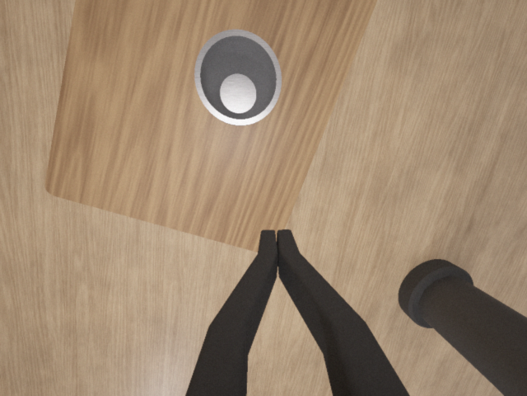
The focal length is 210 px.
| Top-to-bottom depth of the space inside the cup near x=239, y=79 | 45 mm |
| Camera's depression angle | 74 deg |
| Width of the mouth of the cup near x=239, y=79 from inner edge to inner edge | 54 mm |
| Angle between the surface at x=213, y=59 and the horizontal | 82 deg |
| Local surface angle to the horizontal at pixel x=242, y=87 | 0 deg |
